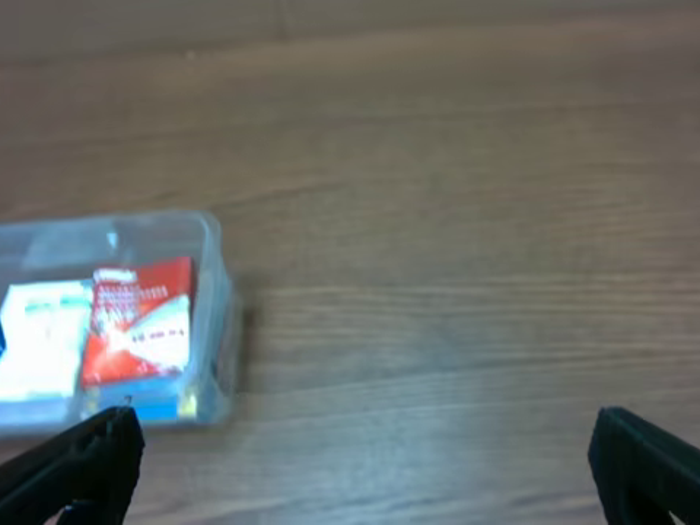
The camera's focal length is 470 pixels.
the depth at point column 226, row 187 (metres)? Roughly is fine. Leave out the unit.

0.49

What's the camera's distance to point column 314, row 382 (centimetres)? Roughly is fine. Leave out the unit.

36

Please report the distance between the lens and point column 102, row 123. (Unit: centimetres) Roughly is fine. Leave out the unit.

56

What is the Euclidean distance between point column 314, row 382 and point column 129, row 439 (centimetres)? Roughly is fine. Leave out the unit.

28

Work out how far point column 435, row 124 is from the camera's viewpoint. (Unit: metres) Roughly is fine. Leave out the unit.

0.51

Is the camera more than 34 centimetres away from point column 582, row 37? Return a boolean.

True

